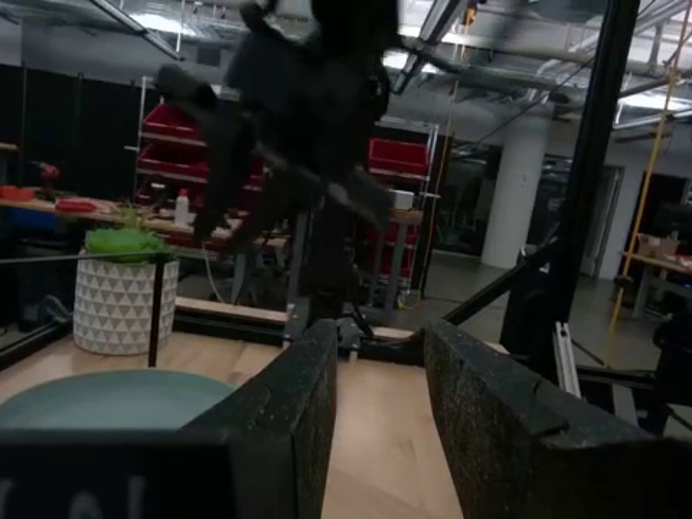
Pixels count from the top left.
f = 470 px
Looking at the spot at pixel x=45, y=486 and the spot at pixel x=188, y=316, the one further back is the spot at pixel x=188, y=316.
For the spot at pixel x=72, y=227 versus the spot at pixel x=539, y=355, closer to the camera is the spot at pixel x=539, y=355.
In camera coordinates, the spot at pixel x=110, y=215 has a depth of 271 cm.
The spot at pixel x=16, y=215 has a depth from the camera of 279 cm.
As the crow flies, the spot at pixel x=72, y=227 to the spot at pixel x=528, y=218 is 396 cm.
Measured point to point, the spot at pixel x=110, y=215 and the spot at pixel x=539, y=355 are 261 cm apart.
